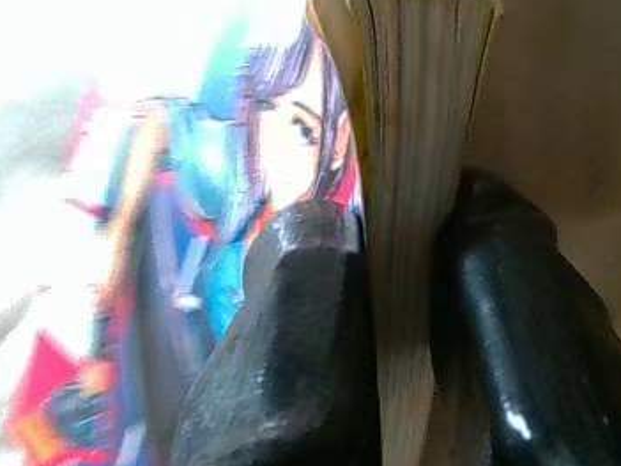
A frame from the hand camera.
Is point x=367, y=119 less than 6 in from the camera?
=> yes
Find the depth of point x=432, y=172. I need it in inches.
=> 3.2 in
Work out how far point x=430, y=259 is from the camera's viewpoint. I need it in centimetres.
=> 8.4 cm
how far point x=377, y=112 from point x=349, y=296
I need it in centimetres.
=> 2.1 cm
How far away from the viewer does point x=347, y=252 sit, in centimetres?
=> 7.4 cm
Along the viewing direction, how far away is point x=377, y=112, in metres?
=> 0.075 m
